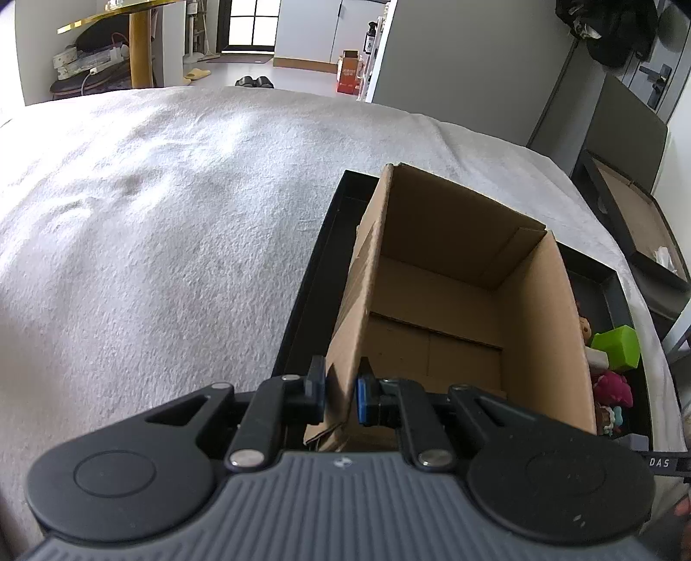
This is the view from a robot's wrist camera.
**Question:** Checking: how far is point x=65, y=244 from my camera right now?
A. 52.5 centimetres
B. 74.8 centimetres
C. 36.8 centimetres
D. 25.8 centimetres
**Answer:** D

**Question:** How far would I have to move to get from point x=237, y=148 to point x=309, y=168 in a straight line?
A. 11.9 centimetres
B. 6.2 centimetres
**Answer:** A

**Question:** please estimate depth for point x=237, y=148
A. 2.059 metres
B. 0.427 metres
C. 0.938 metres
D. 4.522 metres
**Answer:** B

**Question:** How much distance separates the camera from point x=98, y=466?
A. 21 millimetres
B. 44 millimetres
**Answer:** B

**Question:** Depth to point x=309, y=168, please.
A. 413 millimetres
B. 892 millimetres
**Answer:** A

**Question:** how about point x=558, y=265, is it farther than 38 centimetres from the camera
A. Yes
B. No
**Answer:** B

